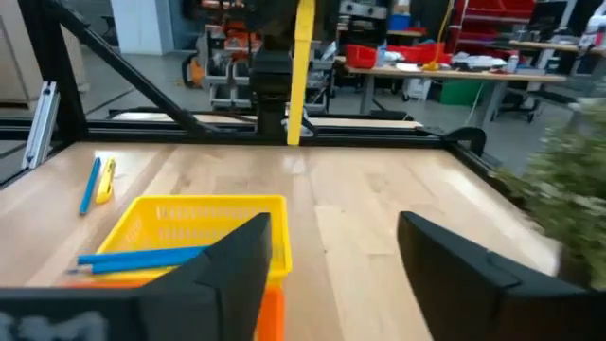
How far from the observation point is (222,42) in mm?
2074

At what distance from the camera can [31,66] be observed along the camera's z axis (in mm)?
3046

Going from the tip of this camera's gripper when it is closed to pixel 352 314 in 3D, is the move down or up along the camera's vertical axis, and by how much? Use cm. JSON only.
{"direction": "down", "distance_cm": 10.6}

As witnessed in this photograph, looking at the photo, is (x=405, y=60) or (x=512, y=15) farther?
(x=512, y=15)

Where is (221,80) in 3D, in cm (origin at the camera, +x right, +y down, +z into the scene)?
(-57.3, -62.4, 209.1)

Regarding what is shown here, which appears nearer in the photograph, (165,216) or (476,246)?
(476,246)

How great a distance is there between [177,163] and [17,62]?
12.025 feet

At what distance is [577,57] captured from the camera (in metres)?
2.946

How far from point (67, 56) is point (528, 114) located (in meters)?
4.638

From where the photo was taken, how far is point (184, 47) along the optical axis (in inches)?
201.83

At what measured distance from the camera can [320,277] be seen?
1.000 feet

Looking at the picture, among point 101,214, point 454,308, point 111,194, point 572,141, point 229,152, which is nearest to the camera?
point 454,308

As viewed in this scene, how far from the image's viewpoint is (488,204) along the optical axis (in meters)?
0.451

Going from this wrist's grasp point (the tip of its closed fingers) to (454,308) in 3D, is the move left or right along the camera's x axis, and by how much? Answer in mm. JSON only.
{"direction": "right", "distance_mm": 25}

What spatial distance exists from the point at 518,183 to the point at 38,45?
2.192ft

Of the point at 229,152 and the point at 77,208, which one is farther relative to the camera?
the point at 229,152

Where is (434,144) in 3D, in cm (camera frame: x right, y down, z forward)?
(26.8, -5.7, 63.1)

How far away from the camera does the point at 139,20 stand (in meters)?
4.532

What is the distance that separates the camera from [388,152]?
0.599m

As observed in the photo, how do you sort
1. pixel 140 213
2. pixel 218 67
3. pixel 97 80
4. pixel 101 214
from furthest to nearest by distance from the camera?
pixel 97 80, pixel 218 67, pixel 101 214, pixel 140 213

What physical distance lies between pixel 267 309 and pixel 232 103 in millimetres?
2066

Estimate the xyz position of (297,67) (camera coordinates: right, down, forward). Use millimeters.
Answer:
(-5, -73, 213)

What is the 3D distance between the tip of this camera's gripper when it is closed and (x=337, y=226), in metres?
0.276

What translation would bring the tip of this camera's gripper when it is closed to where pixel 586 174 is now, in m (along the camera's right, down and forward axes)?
(0.172, -0.017, 0.087)

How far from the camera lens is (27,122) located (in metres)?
0.562

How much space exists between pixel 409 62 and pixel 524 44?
6.432 feet

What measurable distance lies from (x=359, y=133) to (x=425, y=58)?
2044 mm
